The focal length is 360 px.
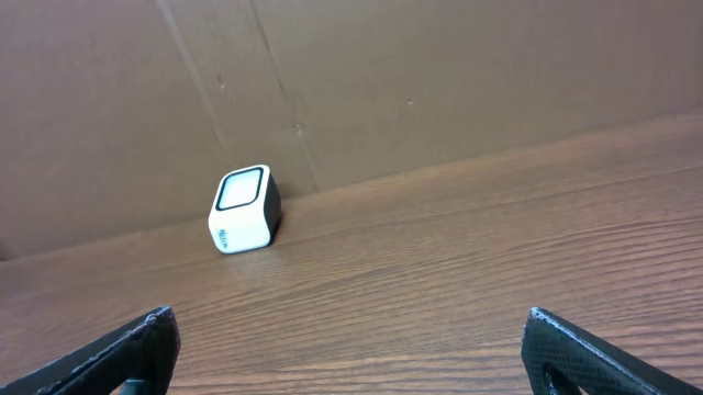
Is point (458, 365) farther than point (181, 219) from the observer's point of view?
No

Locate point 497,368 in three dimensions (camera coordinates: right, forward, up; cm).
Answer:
(11.2, 26.6, -12.9)

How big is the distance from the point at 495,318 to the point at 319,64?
449mm

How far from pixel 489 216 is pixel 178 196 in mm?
587

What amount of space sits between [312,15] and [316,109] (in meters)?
0.142

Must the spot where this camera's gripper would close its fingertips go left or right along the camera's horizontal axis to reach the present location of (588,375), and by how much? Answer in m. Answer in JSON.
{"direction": "right", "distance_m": 0.048}

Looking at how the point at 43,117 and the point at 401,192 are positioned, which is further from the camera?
the point at 43,117

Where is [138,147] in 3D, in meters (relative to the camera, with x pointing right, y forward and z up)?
(-0.399, 0.676, 0.093)

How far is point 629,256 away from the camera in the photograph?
1.066 ft

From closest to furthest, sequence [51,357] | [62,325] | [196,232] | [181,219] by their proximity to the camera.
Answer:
[51,357] → [62,325] → [196,232] → [181,219]

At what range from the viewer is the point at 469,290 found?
34.3cm

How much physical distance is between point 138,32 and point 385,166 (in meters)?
0.464

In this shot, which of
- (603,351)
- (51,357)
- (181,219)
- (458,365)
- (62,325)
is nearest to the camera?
(603,351)

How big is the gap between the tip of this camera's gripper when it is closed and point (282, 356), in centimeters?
27.4

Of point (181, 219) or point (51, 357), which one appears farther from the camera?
point (181, 219)

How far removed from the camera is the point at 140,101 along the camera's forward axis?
63.2cm

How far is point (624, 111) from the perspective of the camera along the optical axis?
0.553m

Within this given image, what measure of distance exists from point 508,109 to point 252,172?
16.78 inches

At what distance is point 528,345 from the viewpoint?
92 millimetres

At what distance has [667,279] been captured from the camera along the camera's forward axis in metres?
0.292

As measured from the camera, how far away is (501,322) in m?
0.301

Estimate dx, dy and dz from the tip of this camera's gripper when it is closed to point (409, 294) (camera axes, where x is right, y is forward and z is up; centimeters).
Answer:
(6.2, 26.7, -6.5)

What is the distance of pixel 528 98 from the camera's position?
0.560 meters

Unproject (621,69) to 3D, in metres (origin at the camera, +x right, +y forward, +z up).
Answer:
(0.409, 0.528, 0.190)

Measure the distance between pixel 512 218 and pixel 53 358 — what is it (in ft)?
1.920

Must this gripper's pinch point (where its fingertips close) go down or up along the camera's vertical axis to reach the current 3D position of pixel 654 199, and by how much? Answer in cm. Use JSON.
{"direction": "up", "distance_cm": 3.1}

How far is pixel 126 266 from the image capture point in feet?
2.006
